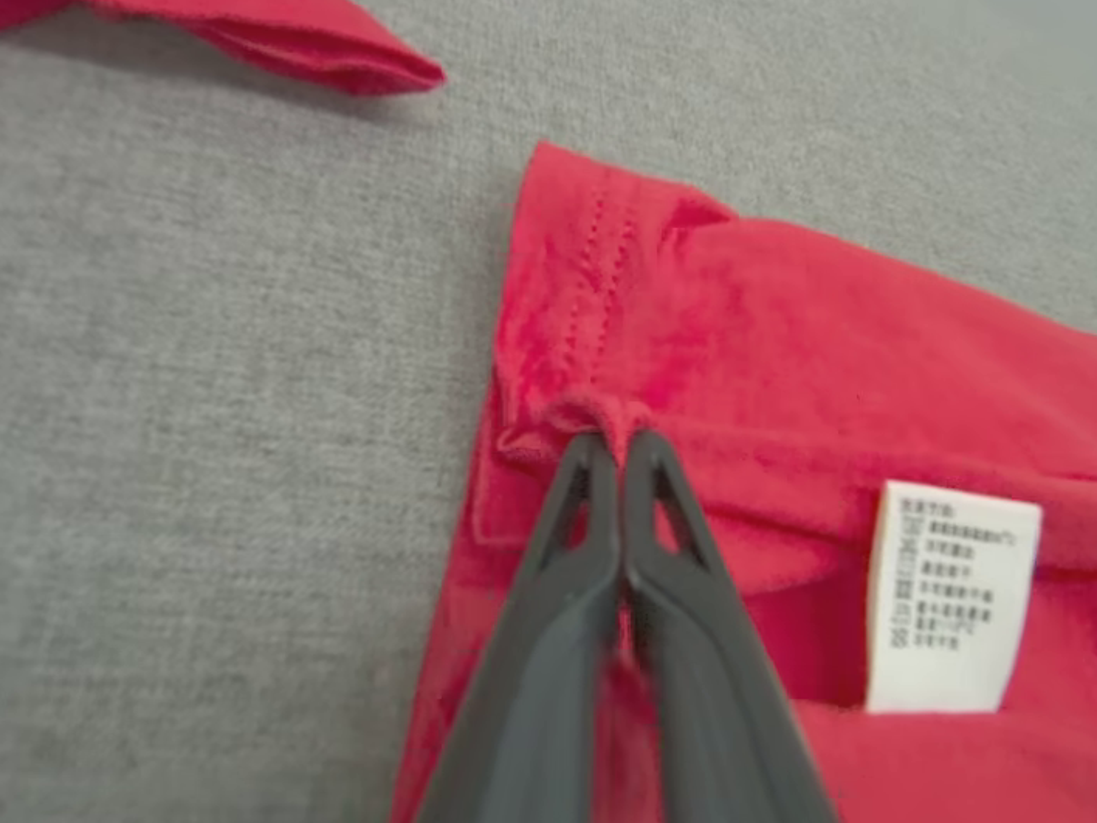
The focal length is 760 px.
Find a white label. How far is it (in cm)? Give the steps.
Location: (950, 599)
Endpoints: (933, 712), (962, 494)
Apparent size = √((962 − 933)² + (712 − 494)²) = 220 px
Actual size ≈ 3.3 cm
Distance = focal length × actual size / apparent size = 760 × 3.3 / 220 = 11.4 cm
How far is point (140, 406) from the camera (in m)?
0.10
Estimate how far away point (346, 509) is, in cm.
10.3
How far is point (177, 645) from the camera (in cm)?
8.8
